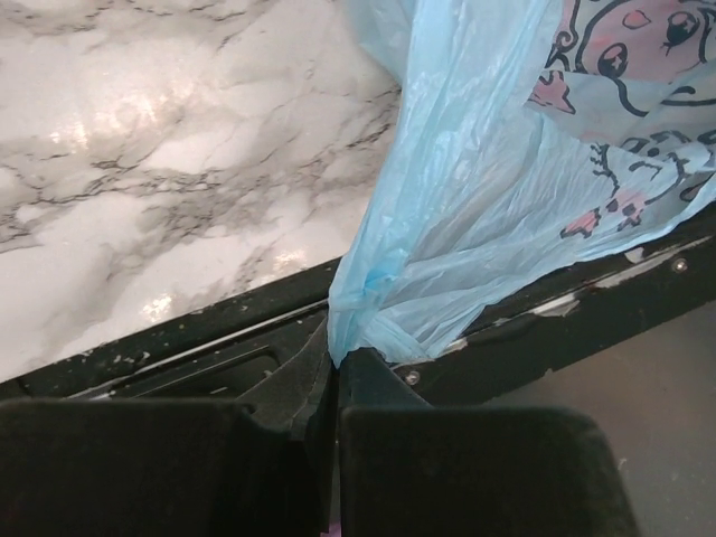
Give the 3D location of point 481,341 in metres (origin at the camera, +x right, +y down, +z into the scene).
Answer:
(0.093, 0.052, 0.336)

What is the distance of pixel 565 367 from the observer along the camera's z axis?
0.361m

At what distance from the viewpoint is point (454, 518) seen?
0.028 metres

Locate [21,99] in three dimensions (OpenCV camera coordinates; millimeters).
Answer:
(-185, -95, 237)

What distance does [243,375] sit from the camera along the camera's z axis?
300 millimetres

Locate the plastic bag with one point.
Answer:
[481,200]

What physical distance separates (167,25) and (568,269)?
317mm

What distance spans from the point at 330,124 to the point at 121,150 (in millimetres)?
124

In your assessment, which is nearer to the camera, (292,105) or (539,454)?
(539,454)

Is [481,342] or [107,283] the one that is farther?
[481,342]

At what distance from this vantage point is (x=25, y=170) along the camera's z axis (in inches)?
9.68

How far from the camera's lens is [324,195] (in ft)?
0.936

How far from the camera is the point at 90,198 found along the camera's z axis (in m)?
0.256

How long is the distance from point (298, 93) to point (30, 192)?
0.165 metres

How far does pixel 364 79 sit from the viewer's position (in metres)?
0.271

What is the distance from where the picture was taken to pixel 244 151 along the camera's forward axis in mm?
268

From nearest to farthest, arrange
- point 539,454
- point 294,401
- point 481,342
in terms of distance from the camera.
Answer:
1. point 539,454
2. point 294,401
3. point 481,342

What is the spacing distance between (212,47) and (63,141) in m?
0.100
